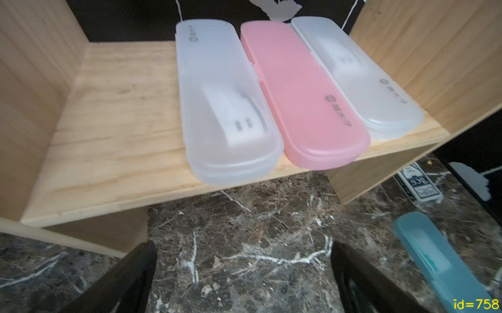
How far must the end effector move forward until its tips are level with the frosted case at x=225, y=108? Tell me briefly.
Around 8.2 centimeters to go.
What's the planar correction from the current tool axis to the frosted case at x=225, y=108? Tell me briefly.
You'd go 1.8 centimeters left and 5.2 centimeters up.
